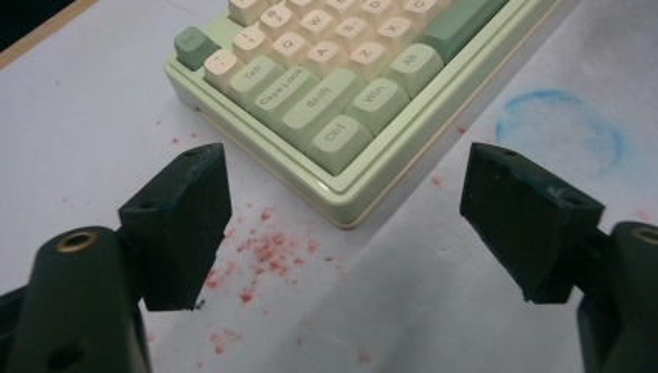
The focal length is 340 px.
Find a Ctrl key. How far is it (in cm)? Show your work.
Position in the image: (342, 140)
Opposite edges: (318, 164), (359, 123)
Size in pixels = √((359 − 318)² + (164 − 123)²) = 58 px
True size ≈ 2.2 cm
Depth = focal length × true size ÷ size in pixels = 340 × 2.2 ÷ 58 = 12.9 cm
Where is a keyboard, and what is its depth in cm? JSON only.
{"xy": [332, 81], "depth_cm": 14.3}
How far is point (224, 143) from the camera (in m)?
0.182
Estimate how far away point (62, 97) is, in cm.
24.6
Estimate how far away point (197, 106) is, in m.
0.189
